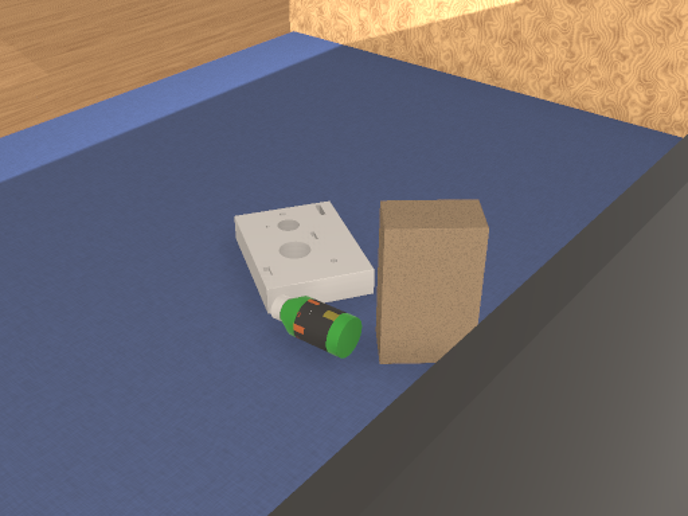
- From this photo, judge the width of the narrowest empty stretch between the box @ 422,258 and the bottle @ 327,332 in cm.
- 1.8 centimeters
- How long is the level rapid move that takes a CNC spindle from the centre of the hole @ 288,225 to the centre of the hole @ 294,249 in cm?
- 6.4 centimeters
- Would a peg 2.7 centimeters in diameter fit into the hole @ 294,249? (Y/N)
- Y
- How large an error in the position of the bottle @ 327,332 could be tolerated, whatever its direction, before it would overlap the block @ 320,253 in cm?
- 1.3 centimeters
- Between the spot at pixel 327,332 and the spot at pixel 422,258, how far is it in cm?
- 14.5 centimeters
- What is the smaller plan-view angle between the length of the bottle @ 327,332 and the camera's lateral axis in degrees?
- 35 deg
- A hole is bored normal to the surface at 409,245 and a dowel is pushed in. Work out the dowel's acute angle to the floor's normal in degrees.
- 90 deg
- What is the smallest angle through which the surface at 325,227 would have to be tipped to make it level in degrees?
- 0 deg
